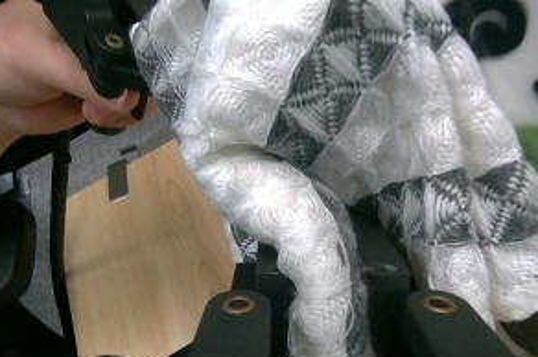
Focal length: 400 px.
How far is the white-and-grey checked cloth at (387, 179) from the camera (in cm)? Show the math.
True size ≈ 5.9 cm
Opposite edges: (240, 233), (515, 134)
Size in the image = √((515 - 240)² + (233 - 134)²) = 292 px
Distance = focal length × true size / size in the image = 400 × 5.9 / 292 = 8.1 cm
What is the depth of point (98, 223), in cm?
38.7
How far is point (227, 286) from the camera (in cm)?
32.4
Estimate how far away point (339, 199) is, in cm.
8.8
